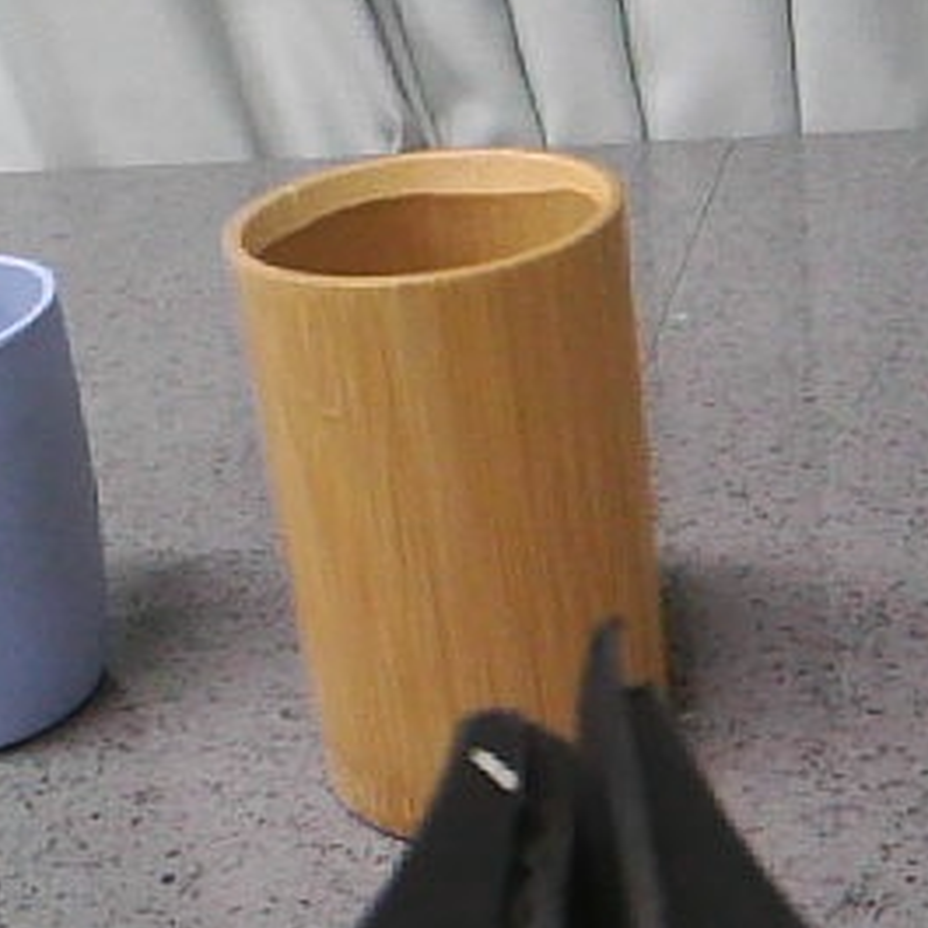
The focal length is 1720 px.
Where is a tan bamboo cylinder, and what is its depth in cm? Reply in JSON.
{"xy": [442, 334], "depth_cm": 31.8}
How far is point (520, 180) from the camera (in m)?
0.378
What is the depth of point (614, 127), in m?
0.802
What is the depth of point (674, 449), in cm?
52.0
